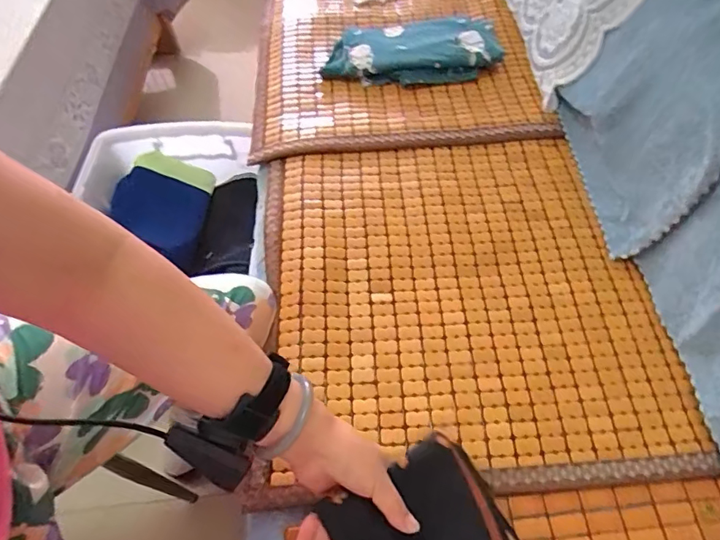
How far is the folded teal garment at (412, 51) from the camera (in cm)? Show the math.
Edge pixels: (321, 67), (504, 55)
Actual span ≈ 32.6 cm
Apparent span = sqrt((504 - 321)^2 + (67 - 55)^2) = 183 px
Focal length ≈ 480 px
Depth = focal length * actual span / apparent span = 480 * 32.6 / 183 = 85.5 cm
